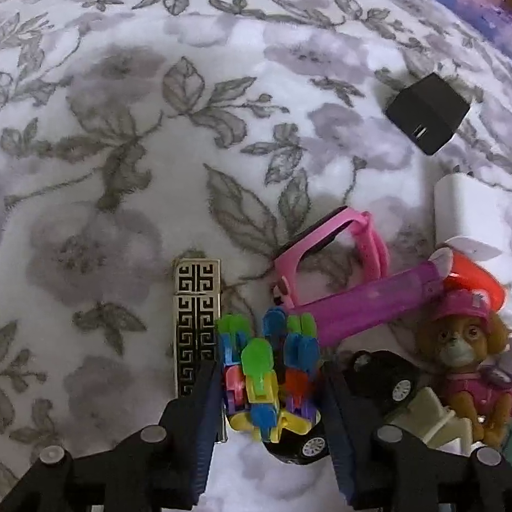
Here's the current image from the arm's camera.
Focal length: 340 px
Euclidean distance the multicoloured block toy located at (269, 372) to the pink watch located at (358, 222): 9 cm.
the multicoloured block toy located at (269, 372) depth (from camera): 11 cm.
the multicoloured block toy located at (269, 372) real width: 3 cm.
